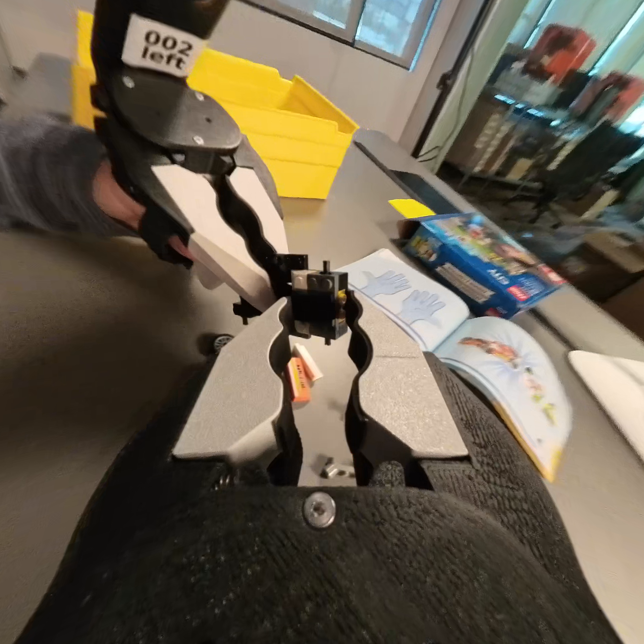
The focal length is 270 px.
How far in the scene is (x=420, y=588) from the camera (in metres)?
0.041

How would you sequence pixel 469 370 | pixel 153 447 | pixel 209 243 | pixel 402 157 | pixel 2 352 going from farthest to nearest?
pixel 402 157 → pixel 469 370 → pixel 2 352 → pixel 209 243 → pixel 153 447

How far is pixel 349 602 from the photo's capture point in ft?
0.131

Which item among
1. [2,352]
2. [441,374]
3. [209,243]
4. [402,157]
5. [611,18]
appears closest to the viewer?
[441,374]

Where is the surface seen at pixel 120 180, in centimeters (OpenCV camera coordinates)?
(-10.4, -7.3, 14.0)

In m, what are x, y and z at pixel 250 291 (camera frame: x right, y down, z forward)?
(-0.040, -0.017, 0.151)

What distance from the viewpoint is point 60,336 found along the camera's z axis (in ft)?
0.583

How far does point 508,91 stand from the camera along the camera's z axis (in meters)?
2.712

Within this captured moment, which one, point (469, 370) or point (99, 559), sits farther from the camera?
point (469, 370)

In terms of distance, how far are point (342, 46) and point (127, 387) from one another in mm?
3326

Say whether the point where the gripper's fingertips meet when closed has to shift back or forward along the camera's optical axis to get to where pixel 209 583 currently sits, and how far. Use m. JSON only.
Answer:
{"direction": "back", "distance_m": 0.112}

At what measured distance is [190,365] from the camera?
7.47 inches

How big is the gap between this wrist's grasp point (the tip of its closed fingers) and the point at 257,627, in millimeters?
129

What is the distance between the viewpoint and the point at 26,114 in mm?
331

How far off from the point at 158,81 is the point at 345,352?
0.218 metres

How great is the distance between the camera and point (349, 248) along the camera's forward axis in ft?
1.129

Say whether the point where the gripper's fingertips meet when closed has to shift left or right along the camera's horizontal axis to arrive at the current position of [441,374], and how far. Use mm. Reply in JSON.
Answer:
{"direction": "right", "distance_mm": 38}

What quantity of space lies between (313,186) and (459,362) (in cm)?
30.5

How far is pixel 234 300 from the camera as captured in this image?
0.239 m

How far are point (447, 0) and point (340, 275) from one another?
3823 mm

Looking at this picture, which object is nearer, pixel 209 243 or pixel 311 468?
pixel 209 243

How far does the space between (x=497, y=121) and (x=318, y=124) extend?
3719 millimetres

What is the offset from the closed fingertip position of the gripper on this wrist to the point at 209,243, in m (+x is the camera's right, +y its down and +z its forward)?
(-0.059, -0.028, -0.012)

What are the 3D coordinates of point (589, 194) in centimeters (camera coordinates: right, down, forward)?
(389.2, -185.0, 392.7)

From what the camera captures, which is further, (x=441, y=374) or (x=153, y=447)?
(x=441, y=374)

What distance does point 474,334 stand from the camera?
0.264 m

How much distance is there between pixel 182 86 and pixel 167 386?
189 millimetres
